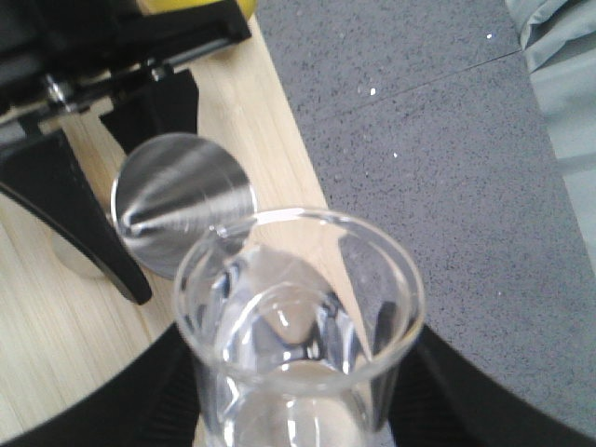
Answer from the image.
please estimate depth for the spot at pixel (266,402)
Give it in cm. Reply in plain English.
The distance between the lens and the spot at pixel (266,402) is 10.3 centimetres.
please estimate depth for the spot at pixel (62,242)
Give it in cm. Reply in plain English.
The distance between the lens and the spot at pixel (62,242) is 22.8 centimetres.
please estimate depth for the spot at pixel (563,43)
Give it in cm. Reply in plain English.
The distance between the lens and the spot at pixel (563,43) is 46.8 centimetres.
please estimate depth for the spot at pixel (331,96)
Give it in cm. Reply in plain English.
The distance between the lens and the spot at pixel (331,96) is 36.0 centimetres.
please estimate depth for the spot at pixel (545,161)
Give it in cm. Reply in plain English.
The distance between the lens and the spot at pixel (545,161) is 50.4 centimetres.
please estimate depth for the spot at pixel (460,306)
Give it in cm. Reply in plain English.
The distance between the lens and the spot at pixel (460,306) is 41.5 centimetres.
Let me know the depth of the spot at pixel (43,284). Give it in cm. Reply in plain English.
The camera is separated from the spot at pixel (43,284) by 23.3 centimetres.
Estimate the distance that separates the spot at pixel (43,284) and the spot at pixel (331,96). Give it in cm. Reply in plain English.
The segment joining the spot at pixel (43,284) and the spot at pixel (331,96) has a length of 23.7 centimetres.
